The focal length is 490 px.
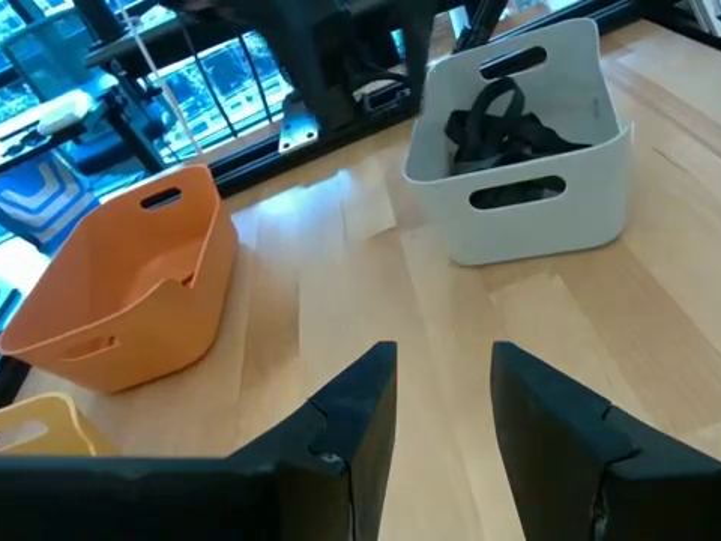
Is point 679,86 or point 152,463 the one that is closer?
point 152,463

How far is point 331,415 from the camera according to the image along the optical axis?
0.07m

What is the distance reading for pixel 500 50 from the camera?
400 mm

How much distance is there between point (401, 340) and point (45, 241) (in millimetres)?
3578

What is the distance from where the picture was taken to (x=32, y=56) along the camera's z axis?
2779 millimetres

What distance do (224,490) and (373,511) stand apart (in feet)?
0.14

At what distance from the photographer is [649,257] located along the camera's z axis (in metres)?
0.29

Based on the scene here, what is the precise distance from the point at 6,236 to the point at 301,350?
4008mm

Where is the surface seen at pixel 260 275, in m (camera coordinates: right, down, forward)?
(-0.089, 0.005, 0.448)

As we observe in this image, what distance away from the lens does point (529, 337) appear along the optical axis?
0.28m

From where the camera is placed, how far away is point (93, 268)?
48.7cm

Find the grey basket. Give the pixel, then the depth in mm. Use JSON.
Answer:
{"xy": [521, 166], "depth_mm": 276}

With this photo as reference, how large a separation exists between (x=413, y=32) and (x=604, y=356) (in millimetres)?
201

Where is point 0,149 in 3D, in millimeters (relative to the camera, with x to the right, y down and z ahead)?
(-1306, -440, 1886)

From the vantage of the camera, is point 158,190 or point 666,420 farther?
point 158,190

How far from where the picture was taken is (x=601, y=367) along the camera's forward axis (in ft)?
0.82

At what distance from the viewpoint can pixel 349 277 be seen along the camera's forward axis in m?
0.40
